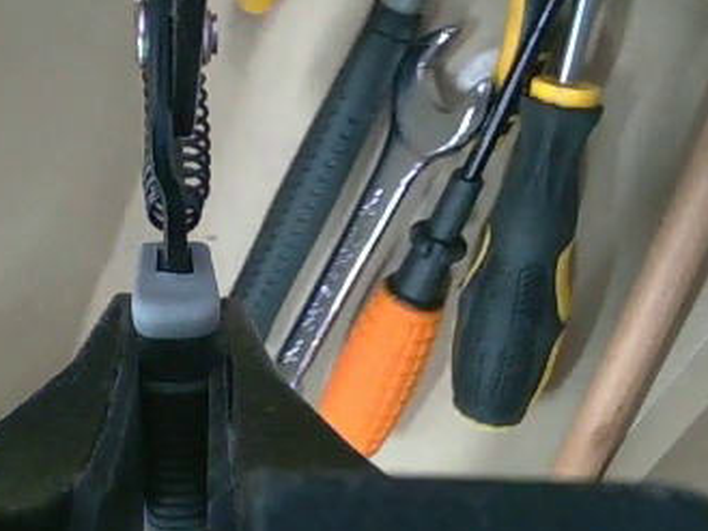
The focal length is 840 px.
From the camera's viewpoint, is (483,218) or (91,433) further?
(483,218)

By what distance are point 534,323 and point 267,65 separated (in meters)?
0.12

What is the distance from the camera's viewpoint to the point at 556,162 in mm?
221

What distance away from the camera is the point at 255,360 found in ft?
0.37

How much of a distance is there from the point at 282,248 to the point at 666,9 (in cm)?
13.1

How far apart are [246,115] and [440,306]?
0.296 feet

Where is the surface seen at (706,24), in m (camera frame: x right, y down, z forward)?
(0.086, -0.060, 0.217)

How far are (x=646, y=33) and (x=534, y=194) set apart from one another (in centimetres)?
5.0

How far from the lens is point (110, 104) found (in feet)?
0.85

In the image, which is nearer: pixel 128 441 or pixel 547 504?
pixel 547 504

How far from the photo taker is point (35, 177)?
0.809ft

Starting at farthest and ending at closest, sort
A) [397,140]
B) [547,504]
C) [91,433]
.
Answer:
[397,140], [91,433], [547,504]

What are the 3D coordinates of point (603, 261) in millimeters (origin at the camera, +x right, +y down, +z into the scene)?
(68, -2, 246)

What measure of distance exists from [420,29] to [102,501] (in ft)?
0.66

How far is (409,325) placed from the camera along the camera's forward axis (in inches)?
9.99

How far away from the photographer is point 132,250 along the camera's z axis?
318 mm

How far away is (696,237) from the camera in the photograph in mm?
224

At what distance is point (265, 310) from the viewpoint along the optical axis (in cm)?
29.1

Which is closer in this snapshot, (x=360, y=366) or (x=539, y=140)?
(x=539, y=140)

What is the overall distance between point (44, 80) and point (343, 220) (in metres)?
0.10

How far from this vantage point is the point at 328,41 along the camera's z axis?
0.845 ft

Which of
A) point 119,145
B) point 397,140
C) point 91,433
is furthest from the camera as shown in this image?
point 119,145

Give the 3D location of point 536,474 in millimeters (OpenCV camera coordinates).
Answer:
(56, 65, 278)
